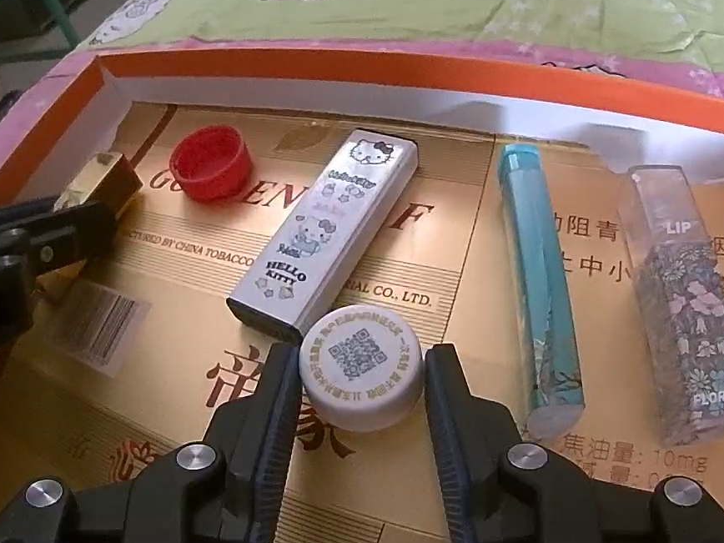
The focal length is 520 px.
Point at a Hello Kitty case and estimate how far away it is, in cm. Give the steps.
Location: (327, 229)
Opposite edges: (291, 206), (361, 256)
Size in the image = sqrt((361 - 291)^2 + (256 - 206)^2) = 86 px
True size ≈ 2.7 cm
Distance from the camera = focal length * true size / size in the image = 520 * 2.7 / 86 = 16.3 cm
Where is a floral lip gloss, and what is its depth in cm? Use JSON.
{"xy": [694, 313], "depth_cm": 10.9}
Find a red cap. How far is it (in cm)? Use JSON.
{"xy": [212, 163], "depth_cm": 19.2}
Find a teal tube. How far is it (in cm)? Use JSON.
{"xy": [540, 271], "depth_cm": 12.1}
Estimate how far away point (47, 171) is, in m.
0.20
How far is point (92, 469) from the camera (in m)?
0.13
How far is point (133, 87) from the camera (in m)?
0.23
